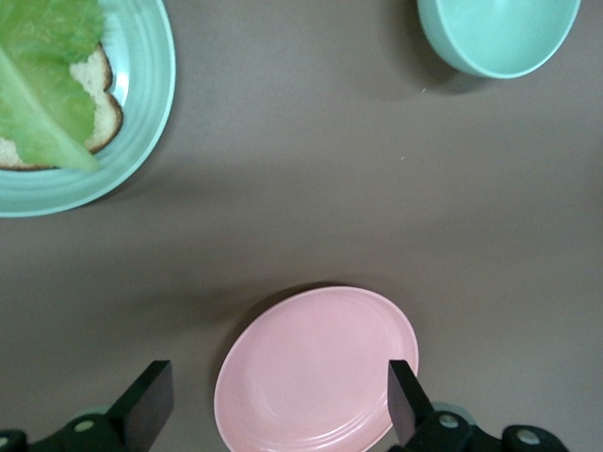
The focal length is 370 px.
[request] How far are the fingers' ends from the pink plate at (302, 385)?
(A) 209mm
(B) 117mm
(C) 65mm
[reply] (A) 209mm
[request] Estimate how far the light blue plate at (137, 38) sits to the left or right of the gripper tips.
(A) left: 101mm
(B) right: 101mm
[reply] (A) left: 101mm
[request] how far do the fingers have to go forward to get to the light blue plate at (137, 38)
(A) 43mm
(B) 91mm
[reply] (B) 91mm
[request] up or down, tool frame, gripper line to the light blue plate at (137, 38), how far
(A) down: 182mm
(B) up: 182mm
[reply] (B) up: 182mm
